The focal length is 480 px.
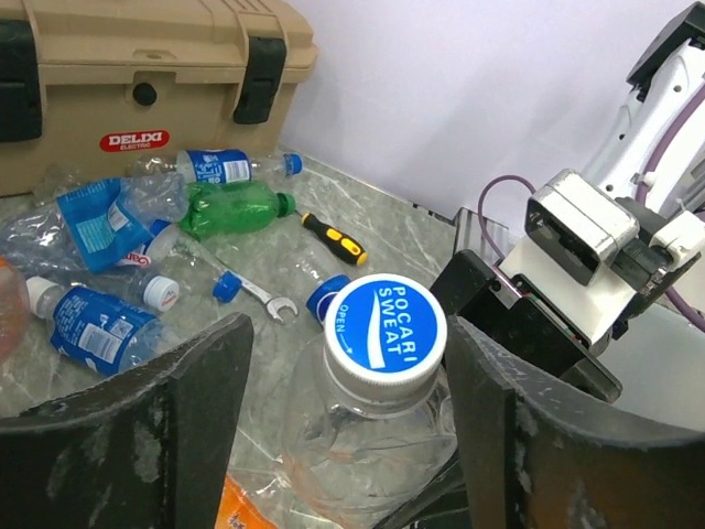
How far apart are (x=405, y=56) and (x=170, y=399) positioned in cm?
71.5

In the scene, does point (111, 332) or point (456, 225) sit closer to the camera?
point (111, 332)

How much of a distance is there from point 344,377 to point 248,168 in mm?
549

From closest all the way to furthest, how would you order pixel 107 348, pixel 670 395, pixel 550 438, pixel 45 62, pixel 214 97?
1. pixel 550 438
2. pixel 107 348
3. pixel 45 62
4. pixel 214 97
5. pixel 670 395

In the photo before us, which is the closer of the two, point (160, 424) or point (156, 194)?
point (160, 424)

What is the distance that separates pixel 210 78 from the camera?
1.729ft

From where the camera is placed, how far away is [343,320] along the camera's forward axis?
11.2 cm

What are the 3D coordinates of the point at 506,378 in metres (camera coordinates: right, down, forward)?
(0.030, 0.022, 0.092)

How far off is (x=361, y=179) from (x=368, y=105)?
135 millimetres

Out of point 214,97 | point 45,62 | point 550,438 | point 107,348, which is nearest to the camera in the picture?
point 550,438

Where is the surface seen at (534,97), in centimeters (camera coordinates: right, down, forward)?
(27.2, -24.8, 69.8)

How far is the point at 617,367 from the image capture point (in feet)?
2.273

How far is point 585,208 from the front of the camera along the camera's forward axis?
7.76 inches

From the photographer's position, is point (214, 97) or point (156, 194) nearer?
point (156, 194)

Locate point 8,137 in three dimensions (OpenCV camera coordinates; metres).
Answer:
(-0.316, -0.117, 0.442)

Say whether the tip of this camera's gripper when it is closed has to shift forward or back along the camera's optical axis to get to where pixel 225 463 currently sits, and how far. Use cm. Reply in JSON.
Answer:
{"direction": "back", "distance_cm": 2.6}

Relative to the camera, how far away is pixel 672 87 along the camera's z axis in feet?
1.161

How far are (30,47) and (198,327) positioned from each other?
28.4 centimetres

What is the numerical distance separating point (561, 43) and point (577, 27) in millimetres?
27

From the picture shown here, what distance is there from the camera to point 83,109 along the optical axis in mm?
486

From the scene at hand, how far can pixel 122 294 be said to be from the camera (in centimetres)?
44.5

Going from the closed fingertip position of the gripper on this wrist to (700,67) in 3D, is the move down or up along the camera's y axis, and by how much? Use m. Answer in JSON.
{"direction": "up", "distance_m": 0.168}

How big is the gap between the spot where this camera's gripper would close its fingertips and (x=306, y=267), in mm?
461

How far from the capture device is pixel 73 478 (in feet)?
0.195

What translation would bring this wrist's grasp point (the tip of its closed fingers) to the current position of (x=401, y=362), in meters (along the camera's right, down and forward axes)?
(0.013, 0.004, -0.042)

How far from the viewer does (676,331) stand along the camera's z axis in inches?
32.48

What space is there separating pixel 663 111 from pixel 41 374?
54.7 cm
